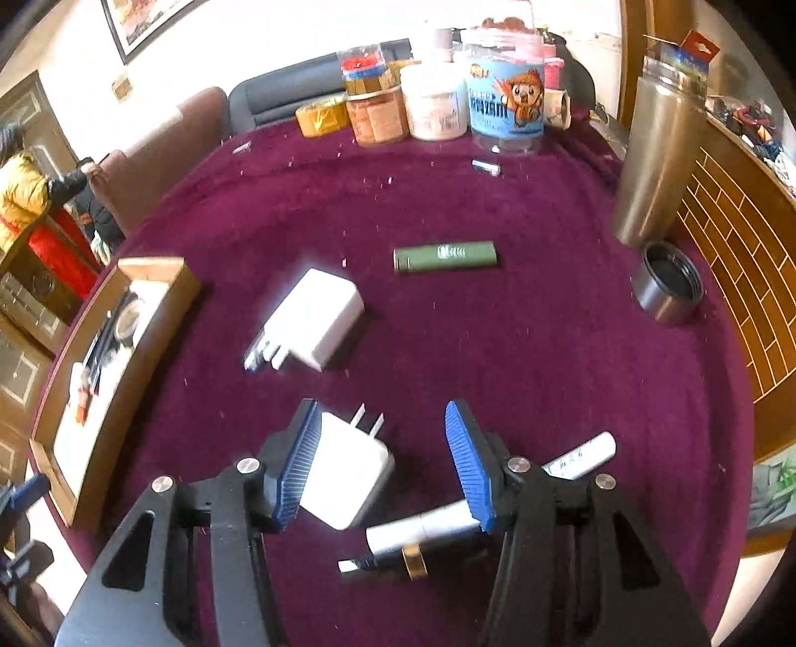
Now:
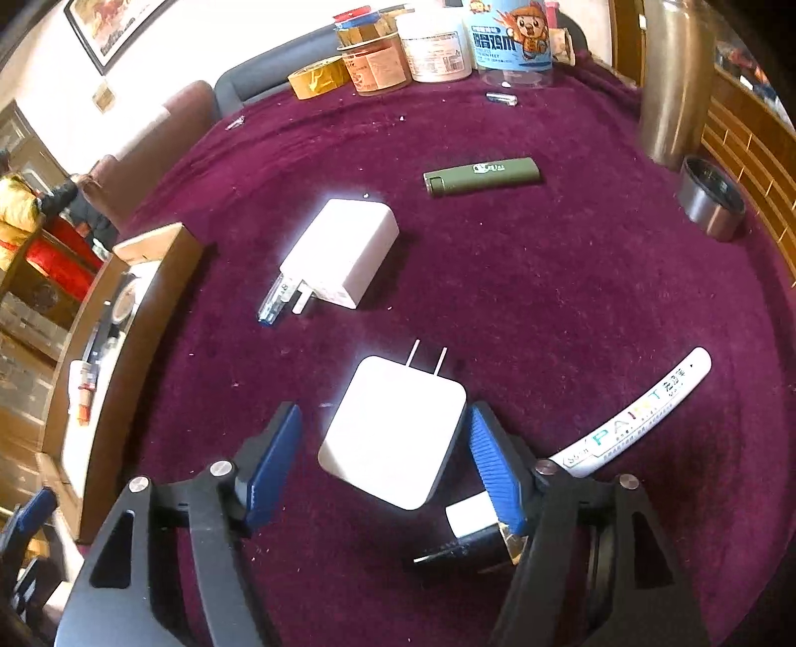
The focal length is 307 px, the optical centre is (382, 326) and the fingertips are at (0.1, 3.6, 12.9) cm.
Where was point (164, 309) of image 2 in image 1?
[163, 339]
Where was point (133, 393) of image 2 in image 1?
[130, 408]
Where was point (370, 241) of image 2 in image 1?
[335, 318]
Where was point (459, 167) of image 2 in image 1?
[427, 247]
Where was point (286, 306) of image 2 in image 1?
[266, 360]
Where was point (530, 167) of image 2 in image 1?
[489, 254]
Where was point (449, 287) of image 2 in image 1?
[398, 362]
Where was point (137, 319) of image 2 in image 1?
[141, 344]
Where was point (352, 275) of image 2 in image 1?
[320, 345]
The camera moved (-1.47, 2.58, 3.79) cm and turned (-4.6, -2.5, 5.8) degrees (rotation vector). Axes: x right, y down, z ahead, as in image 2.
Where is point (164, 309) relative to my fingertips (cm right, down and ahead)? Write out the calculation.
Same point in image 1: (163, 339)
Lens distortion: too large to triangulate
Depth by eye ≈ 21.0 cm
Right of the camera ≈ -18.2 cm
Down from the camera ≈ -1.5 cm
From the fingertips = (right, down, depth) − fingertips = (-18.2, -1.5, 21.0) − (0.1, 3.6, 12.9) = (-18.3, -5.1, 8.1) cm
Between the fingers? no
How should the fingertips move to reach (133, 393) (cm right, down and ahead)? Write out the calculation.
Same point in image 1: (130, 408)
Lens distortion: too large to triangulate
Depth by eye ≈ 17.9 cm
Right of the camera ≈ -19.7 cm
Down from the camera ≈ 5.3 cm
From the fingertips = (right, down, depth) − fingertips = (-19.7, 5.3, 17.9) − (0.1, 3.6, 12.9) = (-19.8, 1.7, 5.0) cm
Between the fingers? no
